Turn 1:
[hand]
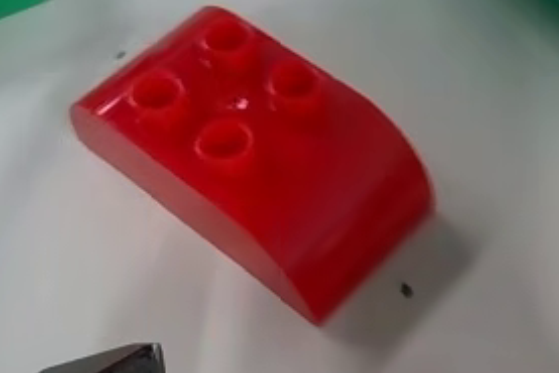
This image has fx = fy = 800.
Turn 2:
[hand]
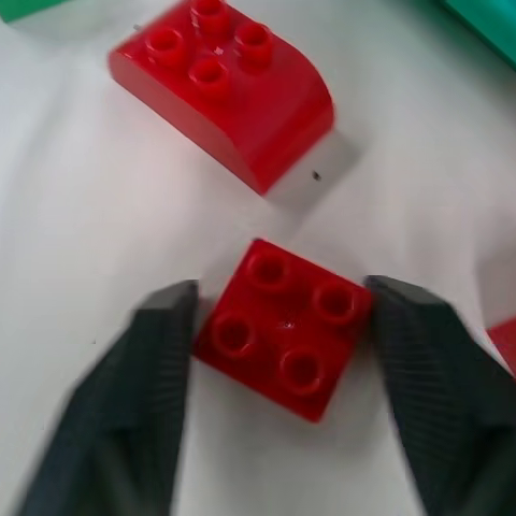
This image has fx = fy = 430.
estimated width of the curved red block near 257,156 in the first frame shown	3.4 cm
